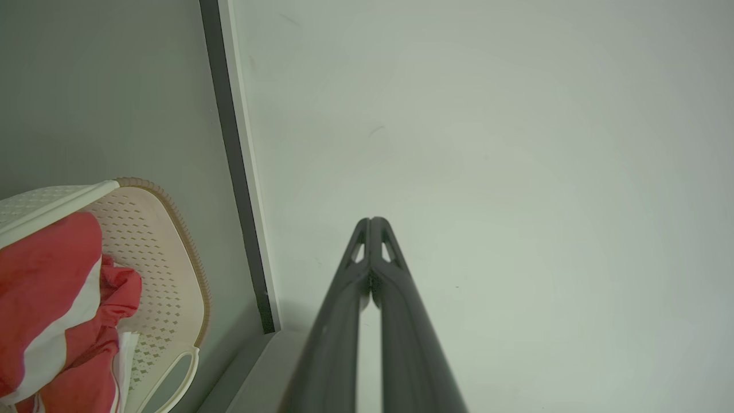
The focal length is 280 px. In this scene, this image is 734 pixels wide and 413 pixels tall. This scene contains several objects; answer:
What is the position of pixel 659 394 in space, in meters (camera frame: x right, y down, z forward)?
(0.621, 0.373, 0.548)

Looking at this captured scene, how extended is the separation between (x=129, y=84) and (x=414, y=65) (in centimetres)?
43.4

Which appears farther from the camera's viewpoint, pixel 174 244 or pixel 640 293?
pixel 640 293

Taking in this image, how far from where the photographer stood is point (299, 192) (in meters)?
0.648

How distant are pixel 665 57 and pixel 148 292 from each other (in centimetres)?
85.7

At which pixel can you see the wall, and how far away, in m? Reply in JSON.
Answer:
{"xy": [516, 143], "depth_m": 0.497}

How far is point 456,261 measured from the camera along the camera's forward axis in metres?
0.618

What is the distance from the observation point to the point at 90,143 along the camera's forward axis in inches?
13.55

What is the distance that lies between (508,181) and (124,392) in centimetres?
67.6

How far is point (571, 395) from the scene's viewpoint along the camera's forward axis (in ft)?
2.035

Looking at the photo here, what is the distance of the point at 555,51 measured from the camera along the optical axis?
41.7 cm

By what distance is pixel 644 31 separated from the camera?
37.4 centimetres

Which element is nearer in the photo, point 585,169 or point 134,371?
point 134,371

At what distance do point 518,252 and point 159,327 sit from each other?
672mm

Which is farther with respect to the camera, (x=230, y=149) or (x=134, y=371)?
(x=230, y=149)

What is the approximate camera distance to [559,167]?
19.70 inches

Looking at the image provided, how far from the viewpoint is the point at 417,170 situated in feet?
1.867

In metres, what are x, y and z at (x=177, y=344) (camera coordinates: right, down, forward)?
(-0.284, 0.187, 0.408)
